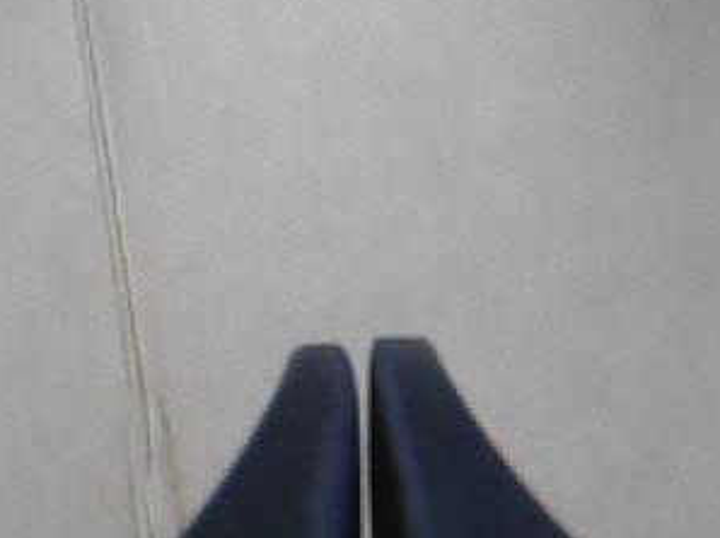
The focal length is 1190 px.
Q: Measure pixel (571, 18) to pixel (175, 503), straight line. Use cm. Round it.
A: roughly 16 cm
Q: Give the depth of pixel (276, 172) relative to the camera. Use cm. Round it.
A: roughly 29 cm
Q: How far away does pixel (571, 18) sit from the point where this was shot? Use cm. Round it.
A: roughly 31 cm
